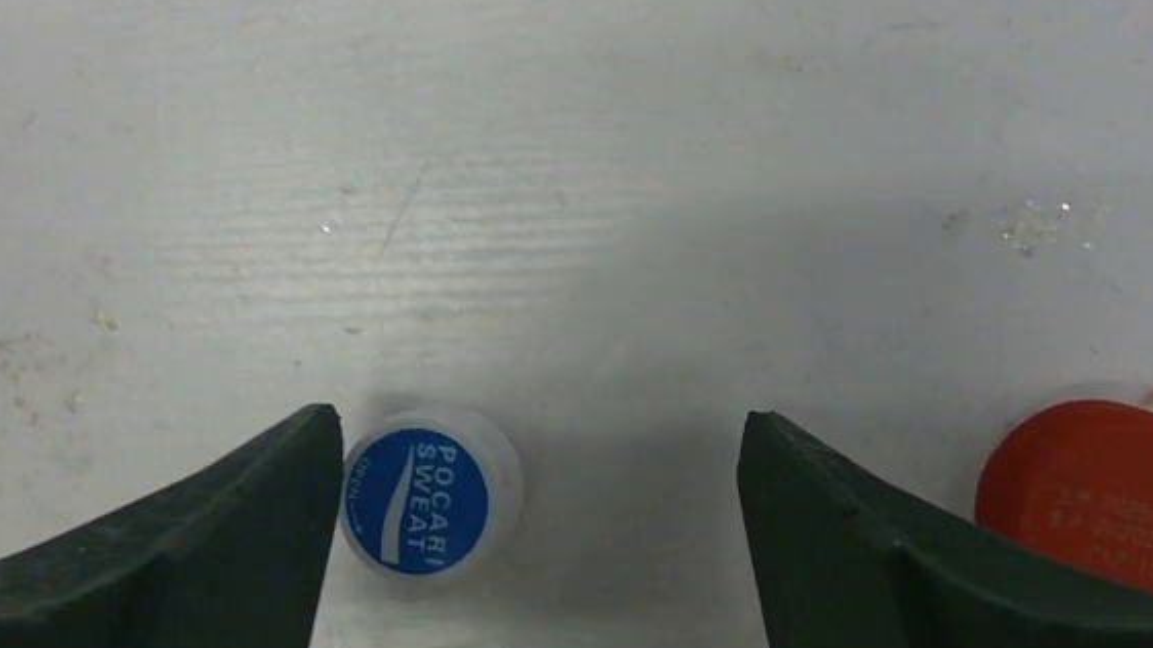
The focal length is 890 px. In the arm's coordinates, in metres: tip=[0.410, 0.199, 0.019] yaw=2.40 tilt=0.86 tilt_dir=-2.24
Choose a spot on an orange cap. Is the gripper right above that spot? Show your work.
Orange cap: at (1110, 491)
Going straight down, the gripper lands at: (546, 416)
Gap right in the image ≈ 0.094 m
Gap up in the image ≈ -0.010 m
Image right, in the arm's axes = (cos(yaw), sin(yaw)) = (cos(2.40), sin(2.40)) = (-0.737, 0.675)
Image up, in the arm's axes = (-sin(yaw), cos(yaw)) = (-0.675, -0.737)
Move = gap right × image right + gap up × image up = 0.094 × (-0.737, 0.675) + (-0.010) × (-0.675, -0.737) = (-0.063, 0.071) m
Target = tip + move = (0.410, 0.199) + (-0.063, 0.071) = (0.347, 0.270) m
Distance to move = √((-0.063)² + 0.071²) = 0.095 m
Lined up (within 0.02 m)? 0.095 ≥ 0.02, so no
